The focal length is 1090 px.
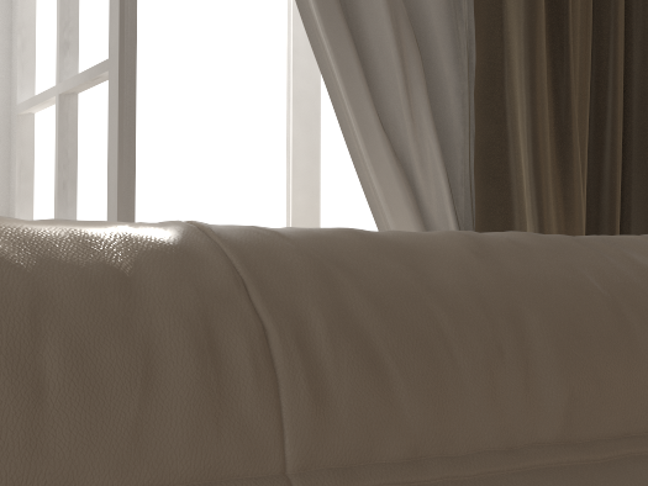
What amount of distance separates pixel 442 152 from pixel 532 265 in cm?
85

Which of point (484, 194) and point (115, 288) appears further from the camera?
point (484, 194)

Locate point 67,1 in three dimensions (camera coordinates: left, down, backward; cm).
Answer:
(49, -47, -213)

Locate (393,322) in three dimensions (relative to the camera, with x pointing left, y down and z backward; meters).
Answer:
(-0.07, 0.08, -1.04)

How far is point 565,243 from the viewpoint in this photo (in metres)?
1.32

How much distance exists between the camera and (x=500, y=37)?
1967 millimetres

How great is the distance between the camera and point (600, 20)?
83.6 inches

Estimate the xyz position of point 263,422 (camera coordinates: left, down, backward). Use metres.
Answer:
(0.05, 0.15, -0.93)

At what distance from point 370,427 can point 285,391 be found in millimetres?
88

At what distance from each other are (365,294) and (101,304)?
0.86 feet

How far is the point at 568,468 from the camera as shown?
3.49 feet

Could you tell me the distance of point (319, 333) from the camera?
996 millimetres

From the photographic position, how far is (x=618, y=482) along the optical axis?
1.07 m

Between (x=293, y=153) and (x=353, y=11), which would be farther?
(x=293, y=153)

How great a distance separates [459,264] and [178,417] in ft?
1.31

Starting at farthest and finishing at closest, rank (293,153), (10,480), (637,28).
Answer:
(293,153), (637,28), (10,480)

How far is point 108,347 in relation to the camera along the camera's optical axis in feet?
2.94

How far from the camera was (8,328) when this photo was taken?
0.87 metres

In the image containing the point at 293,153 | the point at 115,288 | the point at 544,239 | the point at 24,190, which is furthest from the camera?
the point at 293,153

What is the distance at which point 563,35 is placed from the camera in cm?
200

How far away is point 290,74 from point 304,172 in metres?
0.25

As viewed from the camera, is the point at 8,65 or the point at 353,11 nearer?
the point at 353,11

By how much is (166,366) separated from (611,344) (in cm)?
50
